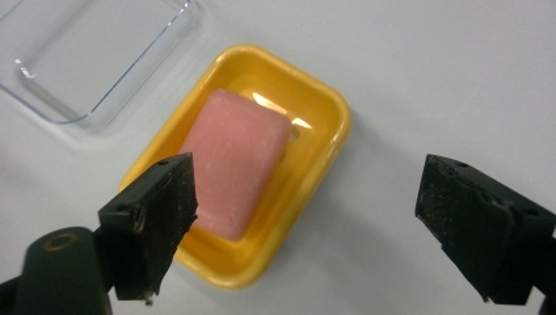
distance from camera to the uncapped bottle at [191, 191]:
not in this picture
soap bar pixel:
[232, 160]
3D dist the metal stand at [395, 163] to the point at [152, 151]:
no metal stand in this image
